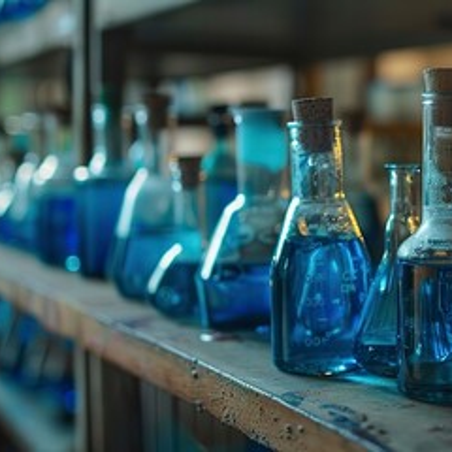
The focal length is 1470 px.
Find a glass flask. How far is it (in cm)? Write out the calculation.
Pixel: (451, 257)
Edges: (451, 72), (451, 403)
Size in the image = 403 − 72 = 331 px
Actual size ≈ 17.7 cm
Distance = focal length × actual size ÷ size in the image = 1470 × 17.7 ÷ 331 = 78.6 cm
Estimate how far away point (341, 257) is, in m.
0.868
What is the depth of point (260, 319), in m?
0.982
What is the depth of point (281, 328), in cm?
86.1
